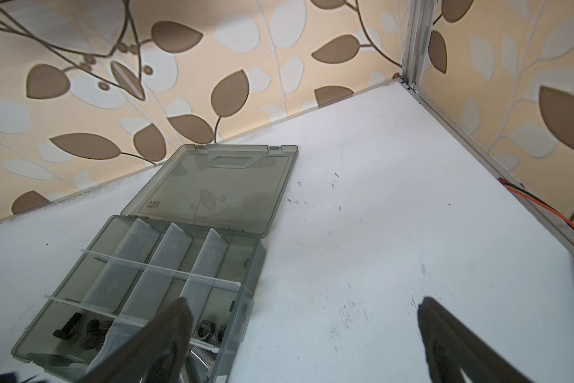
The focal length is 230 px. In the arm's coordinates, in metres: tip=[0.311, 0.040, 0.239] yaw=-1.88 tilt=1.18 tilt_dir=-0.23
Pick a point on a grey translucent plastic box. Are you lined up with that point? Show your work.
Grey translucent plastic box: at (181, 245)
Spot straight below the gripper: (343, 360)
Offset right in the picture ≈ -0.246 m
Offset up in the picture ≈ 0.147 m
Picture right, in the arm's axes = (cos(yaw), sin(yaw)) = (cos(-1.88), sin(-1.88)) = (-0.304, -0.953)
Picture up, in the arm's axes = (-sin(yaw), cos(yaw)) = (0.953, -0.304)
Move = offset right · picture right + offset up · picture up = -0.246 · (-0.304, -0.953) + 0.147 · (0.953, -0.304) = (0.215, 0.190) m
New position = tip + move = (0.311, 0.040) + (0.215, 0.190) = (0.526, 0.230) m
Length of the move = √(0.215² + 0.190²) = 0.287 m
Lined up (within 0.02 m)? 0.287 ≥ 0.02, so no
